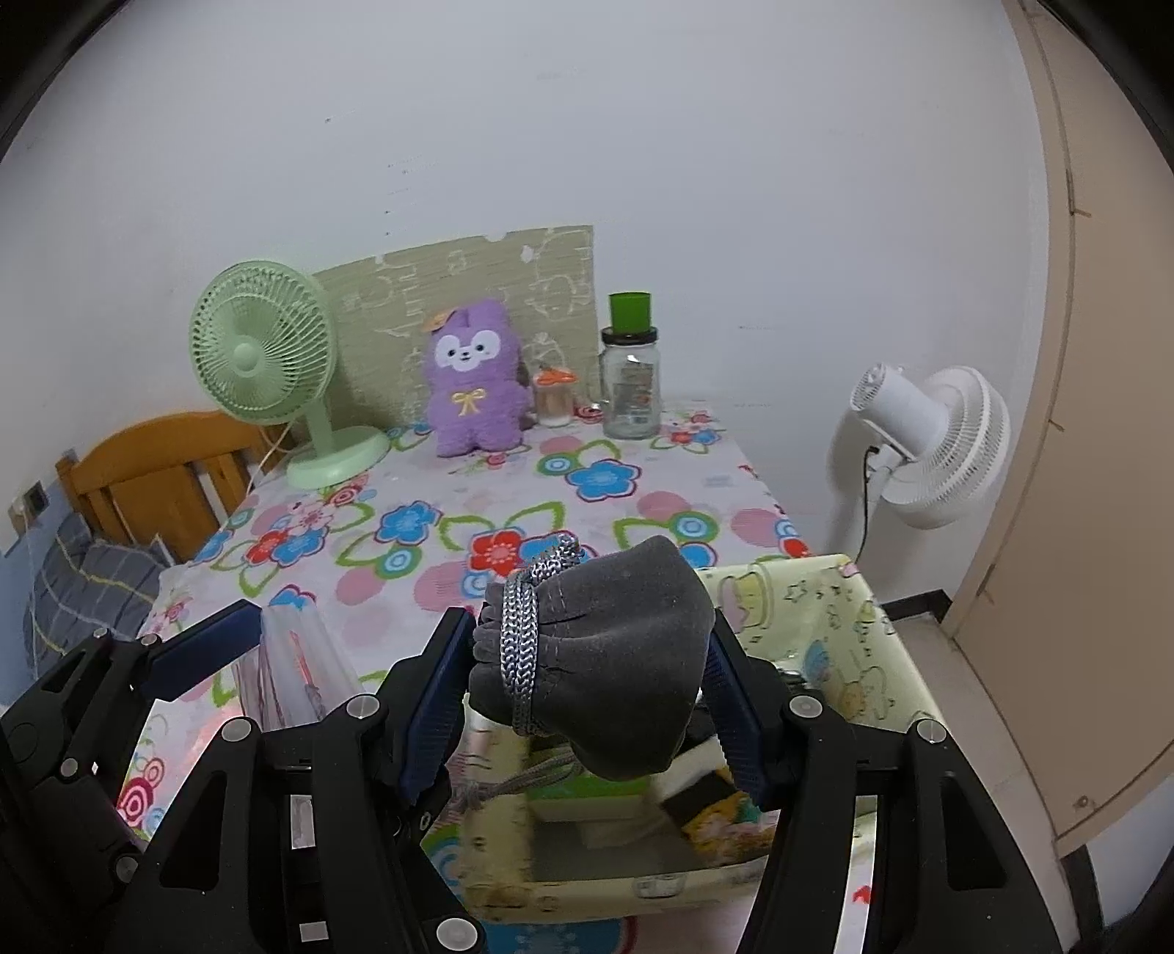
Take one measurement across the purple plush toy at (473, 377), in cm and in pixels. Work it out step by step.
Actual span ~ 12.1 cm
Edge pixels: (429, 386), (517, 370)
Apparent span = sqrt((517 - 429)**2 + (386 - 370)**2) = 89 px
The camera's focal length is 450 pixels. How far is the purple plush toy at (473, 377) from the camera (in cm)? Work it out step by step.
Depth = focal length * actual span / apparent span = 450 * 12.1 / 89 = 61.2 cm
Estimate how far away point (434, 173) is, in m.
0.501
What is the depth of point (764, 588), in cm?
22.8
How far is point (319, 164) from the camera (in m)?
0.459
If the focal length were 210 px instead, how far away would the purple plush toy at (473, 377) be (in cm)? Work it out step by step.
Depth = focal length * actual span / apparent span = 210 * 12.1 / 89 = 28.6 cm
